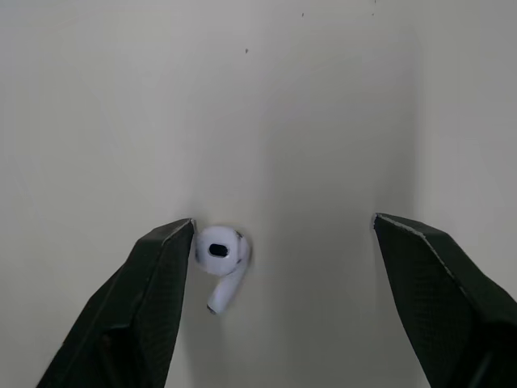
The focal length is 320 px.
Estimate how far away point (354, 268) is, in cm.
10.3
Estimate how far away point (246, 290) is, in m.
0.105
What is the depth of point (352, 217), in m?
0.101
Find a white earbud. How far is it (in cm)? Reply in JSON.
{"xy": [221, 246], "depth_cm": 9.9}
